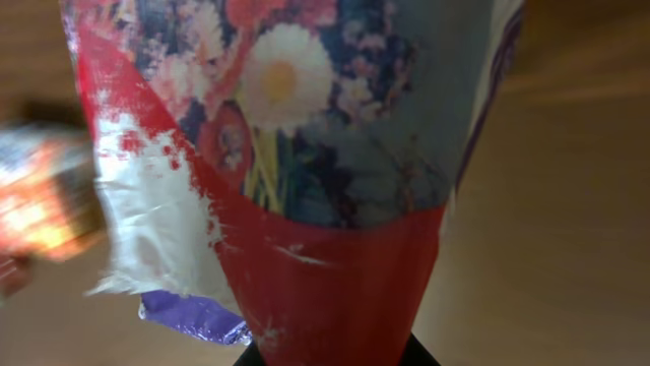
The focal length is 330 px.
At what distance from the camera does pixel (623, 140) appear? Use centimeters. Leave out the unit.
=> 17.2
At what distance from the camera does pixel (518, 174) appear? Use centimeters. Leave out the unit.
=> 18.2
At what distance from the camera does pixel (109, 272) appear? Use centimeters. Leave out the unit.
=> 23.2
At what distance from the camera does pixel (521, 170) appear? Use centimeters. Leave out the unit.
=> 18.2
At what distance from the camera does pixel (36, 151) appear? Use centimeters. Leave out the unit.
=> 19.2
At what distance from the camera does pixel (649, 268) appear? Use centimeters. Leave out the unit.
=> 19.3
